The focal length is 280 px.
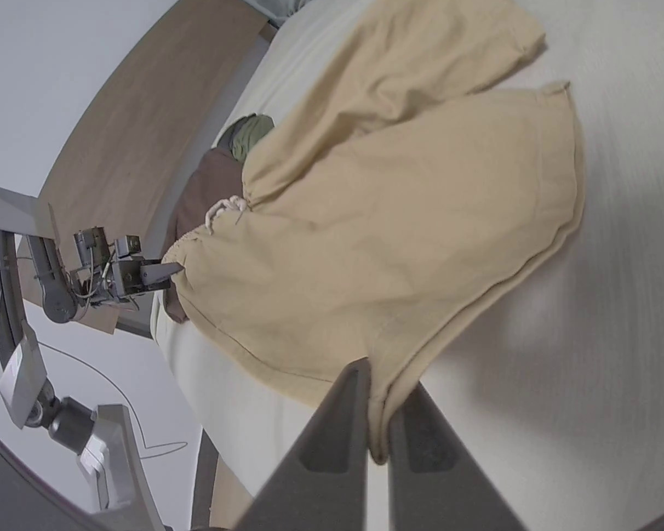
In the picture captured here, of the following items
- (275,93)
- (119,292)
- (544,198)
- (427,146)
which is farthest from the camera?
(275,93)

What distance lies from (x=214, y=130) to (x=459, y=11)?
1.060 m

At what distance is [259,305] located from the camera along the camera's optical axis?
0.897ft

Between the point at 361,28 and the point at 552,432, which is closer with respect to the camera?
the point at 552,432

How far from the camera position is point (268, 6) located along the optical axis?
1.010m

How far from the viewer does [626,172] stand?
0.302ft

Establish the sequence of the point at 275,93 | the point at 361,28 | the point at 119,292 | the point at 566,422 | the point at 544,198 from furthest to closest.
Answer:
the point at 275,93 > the point at 119,292 > the point at 361,28 > the point at 544,198 > the point at 566,422

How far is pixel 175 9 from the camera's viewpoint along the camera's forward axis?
83.7cm

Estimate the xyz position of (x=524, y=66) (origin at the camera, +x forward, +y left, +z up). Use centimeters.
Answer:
(14.7, -14.1, 14.4)

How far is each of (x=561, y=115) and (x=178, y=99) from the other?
1.209 meters

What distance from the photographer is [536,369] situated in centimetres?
11.6

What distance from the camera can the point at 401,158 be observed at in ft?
0.654

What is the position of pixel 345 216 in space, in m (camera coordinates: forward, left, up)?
(0.236, -0.011, 0.040)

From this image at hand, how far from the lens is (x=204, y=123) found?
0.993 metres

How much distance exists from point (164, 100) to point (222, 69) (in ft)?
0.949

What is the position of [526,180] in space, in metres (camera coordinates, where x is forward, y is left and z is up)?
(0.128, -0.106, 0.044)

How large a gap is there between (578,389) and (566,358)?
1.6 centimetres

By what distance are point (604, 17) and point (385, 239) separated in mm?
239

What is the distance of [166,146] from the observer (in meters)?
0.914

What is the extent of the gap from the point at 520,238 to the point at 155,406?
1253mm

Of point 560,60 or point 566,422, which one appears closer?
point 566,422

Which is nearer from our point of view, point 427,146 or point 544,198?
point 544,198

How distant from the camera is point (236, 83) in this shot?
41.22 inches
